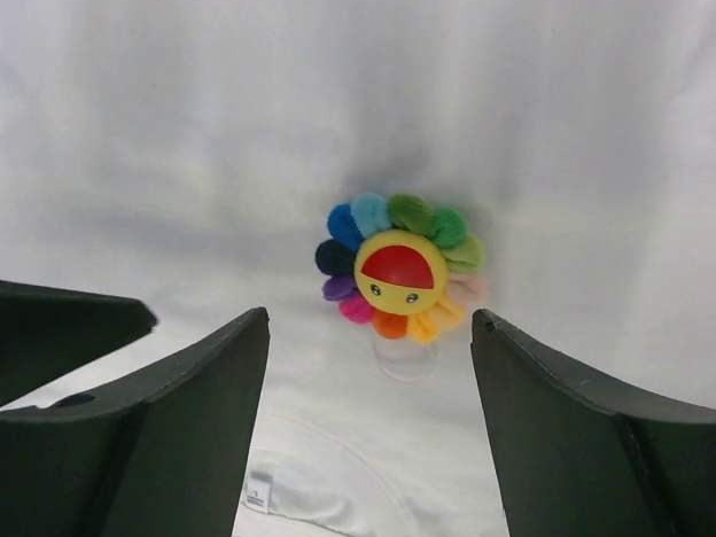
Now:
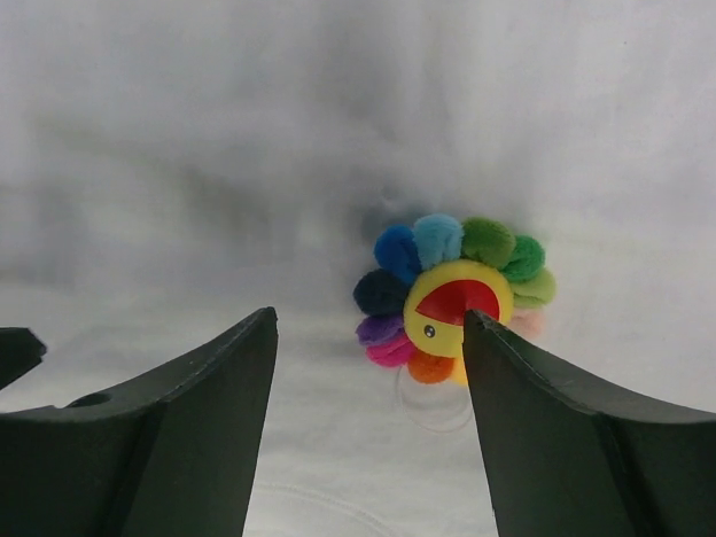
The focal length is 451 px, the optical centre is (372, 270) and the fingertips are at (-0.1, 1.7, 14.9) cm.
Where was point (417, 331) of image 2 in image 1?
[366, 289]
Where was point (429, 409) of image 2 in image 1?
[397, 362]
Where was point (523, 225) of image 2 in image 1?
[451, 199]
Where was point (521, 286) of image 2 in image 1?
[450, 252]
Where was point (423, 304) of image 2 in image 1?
[366, 266]
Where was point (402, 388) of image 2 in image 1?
[372, 343]
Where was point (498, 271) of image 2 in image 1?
[427, 238]
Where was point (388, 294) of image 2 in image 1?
[340, 259]
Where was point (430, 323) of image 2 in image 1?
[375, 282]
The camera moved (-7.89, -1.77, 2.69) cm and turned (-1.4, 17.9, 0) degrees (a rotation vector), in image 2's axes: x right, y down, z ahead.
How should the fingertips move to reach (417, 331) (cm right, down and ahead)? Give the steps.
In image 1: (366, 289)
Lens distortion: small
Corrected for the turn = (366, 289) rotated by (1.4, -17.9, 0) degrees = (220, 279)
Shift in x = 220 - 417 = -197 px
Pixels from centre = 220 - 372 = -152 px
Depth = (focal length * move right - pixels from centre * move ahead) / shift = (451 * (-7.89) - (-152) * 2.69) / (-197) = (-3558.39 - (-408.88)) / (-197) = -3149.51 / (-197) = 16.0 cm
Right of the camera = (x - centre x) * depth / focal length = (417 - 372) * 16.0 / 451 = 1.6 cm
Down from the camera = (y - centre y) * depth / focal length = (331 - 270) * 16.0 / 451 = 2.2 cm
Offset = (right, down, depth) - fingertips = (1.6, 2.2, 16.0) - (-0.1, 1.7, 14.9) = (1.7, 0.5, 1.1) cm
Would the fingertips close on that exact spot? maybe
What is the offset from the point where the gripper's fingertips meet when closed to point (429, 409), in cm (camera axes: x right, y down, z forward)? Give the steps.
In image 1: (397, 362)
Lens distortion: small
Corrected for the turn = (397, 362) rotated by (1.4, -17.9, 0) degrees = (254, 353)
Shift in x = 254 - 429 = -175 px
Pixels from centre = 254 - 372 = -118 px
Depth = (focal length * move right - pixels from centre * move ahead) / shift = (451 * (-7.89) - (-118) * 2.69) / (-175) = (-3558.39 - (-317.42)) / (-175) = -3240.97 / (-175) = 18.5 cm
Right of the camera = (x - centre x) * depth / focal length = (429 - 372) * 18.5 / 451 = 2.3 cm
Down from the camera = (y - centre y) * depth / focal length = (409 - 270) * 18.5 / 451 = 5.7 cm
Offset = (right, down, depth) - fingertips = (2.3, 5.7, 18.5) - (-0.1, 1.7, 14.9) = (2.4, 4.0, 3.6) cm
Would the fingertips close on that exact spot? no
